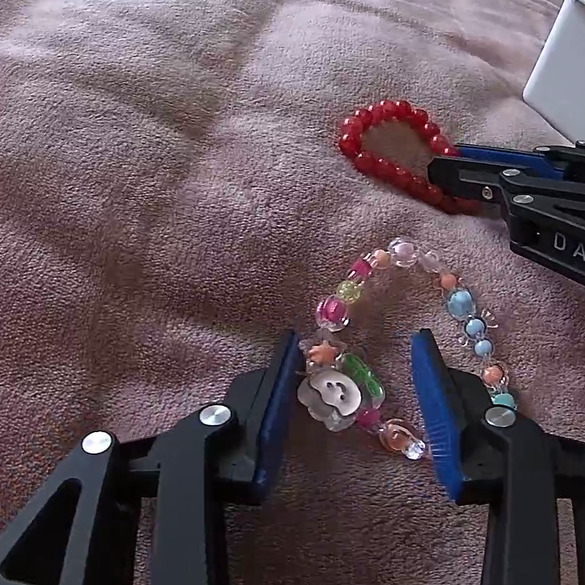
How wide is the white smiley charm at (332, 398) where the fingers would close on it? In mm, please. 17mm
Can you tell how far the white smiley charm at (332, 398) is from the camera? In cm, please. 10.3cm
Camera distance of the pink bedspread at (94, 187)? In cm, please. 11.0cm
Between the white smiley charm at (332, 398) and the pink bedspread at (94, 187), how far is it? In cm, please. 10.0cm
